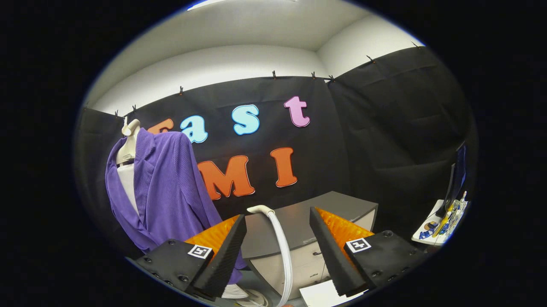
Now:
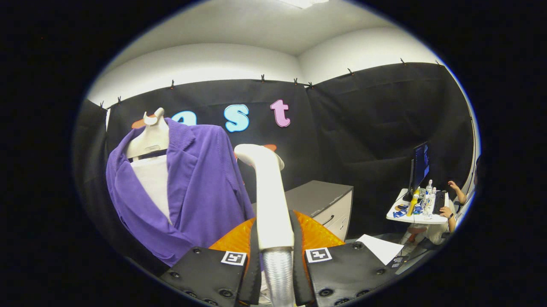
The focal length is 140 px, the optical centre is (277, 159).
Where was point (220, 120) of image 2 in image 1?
[228, 123]
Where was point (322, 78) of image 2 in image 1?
[343, 70]
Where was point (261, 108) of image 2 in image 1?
[274, 107]
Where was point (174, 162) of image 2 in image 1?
[138, 170]
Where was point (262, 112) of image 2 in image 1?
[275, 112]
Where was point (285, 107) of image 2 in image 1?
[303, 104]
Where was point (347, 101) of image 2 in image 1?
[373, 93]
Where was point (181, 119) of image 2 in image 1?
[189, 124]
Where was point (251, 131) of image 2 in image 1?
[263, 133]
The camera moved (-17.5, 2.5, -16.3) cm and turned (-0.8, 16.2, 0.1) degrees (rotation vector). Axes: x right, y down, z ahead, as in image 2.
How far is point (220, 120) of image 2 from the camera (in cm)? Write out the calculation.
Same point in image 1: (228, 123)
Lens distortion: too large to triangulate
Depth by eye ~ 100.8 cm
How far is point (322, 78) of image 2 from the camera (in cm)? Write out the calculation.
Same point in image 1: (343, 70)
Lens distortion: too large to triangulate
Depth by eye ~ 153.3 cm
